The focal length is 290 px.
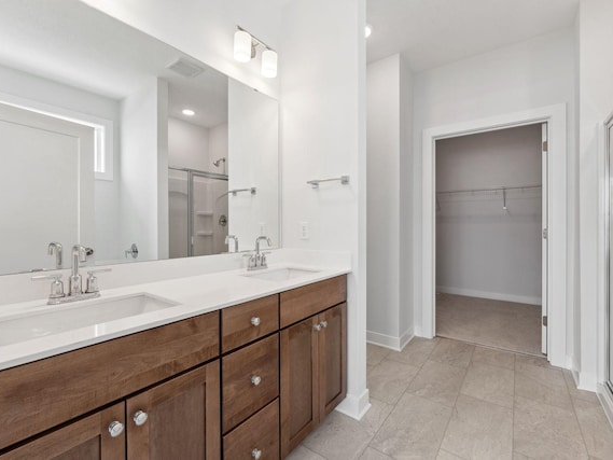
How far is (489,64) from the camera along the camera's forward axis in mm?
2717

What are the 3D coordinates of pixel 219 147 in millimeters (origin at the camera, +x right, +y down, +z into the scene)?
(-554, -525, 1843)

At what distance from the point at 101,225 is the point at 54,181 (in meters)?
0.24

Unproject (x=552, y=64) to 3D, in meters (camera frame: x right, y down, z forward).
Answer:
(2.03, -1.38, 2.45)

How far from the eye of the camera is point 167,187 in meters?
1.58

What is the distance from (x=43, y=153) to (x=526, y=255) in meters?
5.16

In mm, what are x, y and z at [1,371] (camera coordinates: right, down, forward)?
(-641, 296, 605)

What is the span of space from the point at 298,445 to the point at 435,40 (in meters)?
3.17

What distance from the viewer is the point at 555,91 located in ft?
7.97

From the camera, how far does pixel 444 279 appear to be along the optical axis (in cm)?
482

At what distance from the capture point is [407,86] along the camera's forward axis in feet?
9.56

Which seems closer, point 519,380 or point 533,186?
point 519,380

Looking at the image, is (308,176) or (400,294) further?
(400,294)

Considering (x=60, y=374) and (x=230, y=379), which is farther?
(x=230, y=379)

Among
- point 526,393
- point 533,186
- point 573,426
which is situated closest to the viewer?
point 573,426

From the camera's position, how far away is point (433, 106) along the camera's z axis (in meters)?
2.97

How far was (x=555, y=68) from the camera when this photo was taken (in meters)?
2.44

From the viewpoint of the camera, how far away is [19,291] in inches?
41.9

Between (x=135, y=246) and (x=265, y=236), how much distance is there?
0.86 meters

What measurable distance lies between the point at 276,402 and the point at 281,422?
0.36ft

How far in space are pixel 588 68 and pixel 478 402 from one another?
2.37 meters

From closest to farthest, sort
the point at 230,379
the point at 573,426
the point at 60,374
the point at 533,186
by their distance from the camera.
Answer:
the point at 60,374 → the point at 230,379 → the point at 573,426 → the point at 533,186

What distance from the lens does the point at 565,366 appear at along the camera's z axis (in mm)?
2353
